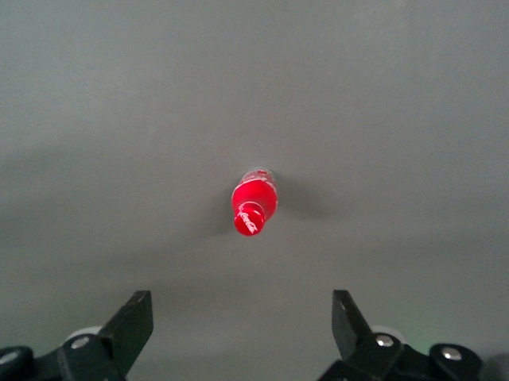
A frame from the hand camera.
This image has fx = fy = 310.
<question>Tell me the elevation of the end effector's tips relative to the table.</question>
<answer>The tips are 30.8 cm up.</answer>
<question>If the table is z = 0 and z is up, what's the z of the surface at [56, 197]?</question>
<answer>Its height is 0.0 cm.</answer>
